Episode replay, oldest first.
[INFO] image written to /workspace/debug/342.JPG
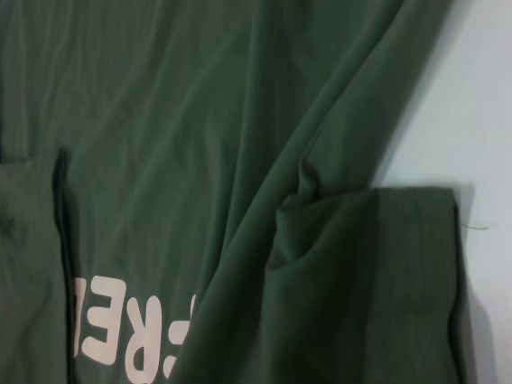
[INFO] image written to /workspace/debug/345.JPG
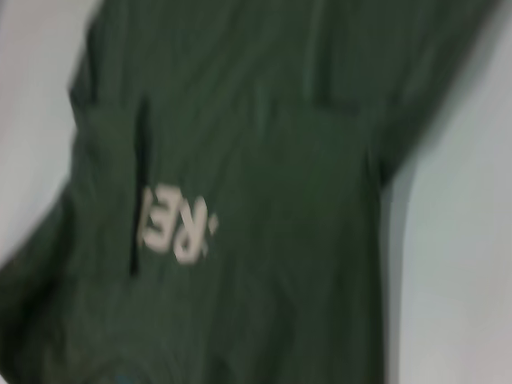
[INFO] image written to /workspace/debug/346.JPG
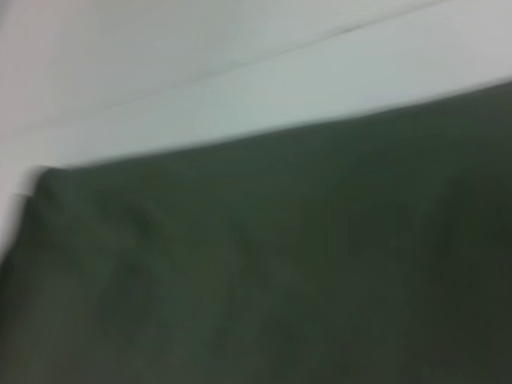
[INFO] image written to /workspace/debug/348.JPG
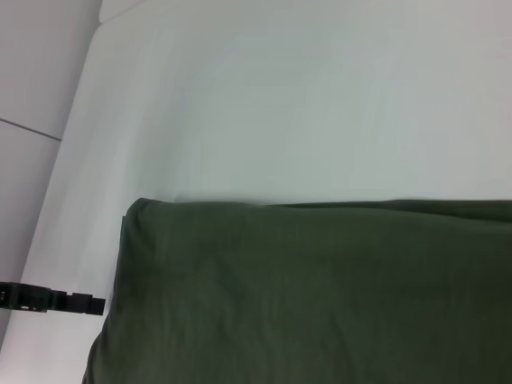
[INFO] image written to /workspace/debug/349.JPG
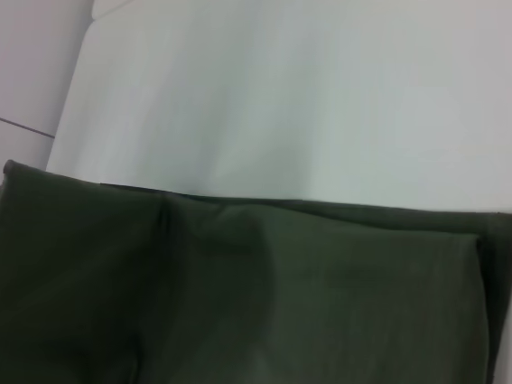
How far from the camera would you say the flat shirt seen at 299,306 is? 36.2 cm
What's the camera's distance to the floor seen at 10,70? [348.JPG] 88.1 cm
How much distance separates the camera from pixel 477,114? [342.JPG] 21.3 cm
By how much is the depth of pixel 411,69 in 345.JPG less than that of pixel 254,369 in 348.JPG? 5.5 cm
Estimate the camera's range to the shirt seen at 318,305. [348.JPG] 35.3 cm
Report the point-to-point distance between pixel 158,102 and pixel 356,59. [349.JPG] 30.7 cm
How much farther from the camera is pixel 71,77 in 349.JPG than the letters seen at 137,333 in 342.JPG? 62.4 cm
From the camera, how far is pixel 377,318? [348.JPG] 31.3 cm
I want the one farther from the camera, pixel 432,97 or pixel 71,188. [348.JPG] pixel 71,188
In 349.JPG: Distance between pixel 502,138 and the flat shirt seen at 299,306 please 16.1 cm
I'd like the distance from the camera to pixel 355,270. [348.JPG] 33.7 cm
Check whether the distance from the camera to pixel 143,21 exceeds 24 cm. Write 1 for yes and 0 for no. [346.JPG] 1
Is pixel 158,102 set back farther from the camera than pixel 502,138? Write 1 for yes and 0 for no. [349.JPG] 1
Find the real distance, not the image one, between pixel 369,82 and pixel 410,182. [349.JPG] 8.4 cm
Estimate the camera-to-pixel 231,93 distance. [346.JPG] 44.3 cm
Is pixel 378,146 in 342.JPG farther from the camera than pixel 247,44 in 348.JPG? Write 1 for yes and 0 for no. 0
